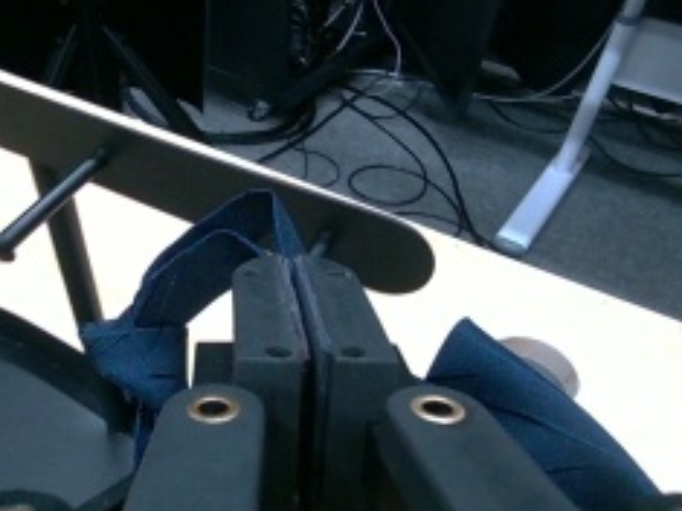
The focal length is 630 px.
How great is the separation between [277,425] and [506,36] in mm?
1991

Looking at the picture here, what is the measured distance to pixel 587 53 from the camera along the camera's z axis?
1.73 metres

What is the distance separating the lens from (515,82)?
1925 millimetres

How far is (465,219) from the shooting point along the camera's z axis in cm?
148.1

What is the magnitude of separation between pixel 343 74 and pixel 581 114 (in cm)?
66.1

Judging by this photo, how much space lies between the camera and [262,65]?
5.166 ft

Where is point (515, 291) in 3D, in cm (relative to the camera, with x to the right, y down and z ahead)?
(10.4, 2.3, 40.9)

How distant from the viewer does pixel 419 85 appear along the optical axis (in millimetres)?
1912

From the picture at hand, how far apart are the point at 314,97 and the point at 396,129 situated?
9.14 inches

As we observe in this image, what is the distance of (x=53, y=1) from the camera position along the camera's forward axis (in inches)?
50.36

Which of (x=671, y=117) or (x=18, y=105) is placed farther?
(x=671, y=117)

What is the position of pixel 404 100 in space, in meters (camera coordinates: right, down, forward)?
(0.168, -0.433, 1.843)

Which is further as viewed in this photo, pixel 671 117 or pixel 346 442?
pixel 671 117

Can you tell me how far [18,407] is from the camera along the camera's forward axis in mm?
301

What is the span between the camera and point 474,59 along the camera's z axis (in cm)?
149.4

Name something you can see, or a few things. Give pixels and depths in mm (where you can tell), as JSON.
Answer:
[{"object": "peg", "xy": [44, 213], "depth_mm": 149}, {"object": "bar", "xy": [59, 129], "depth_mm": 166}, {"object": "blue cloth", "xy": [184, 303]}]

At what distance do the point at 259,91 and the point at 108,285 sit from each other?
1323mm

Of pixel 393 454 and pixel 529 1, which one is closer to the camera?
pixel 393 454
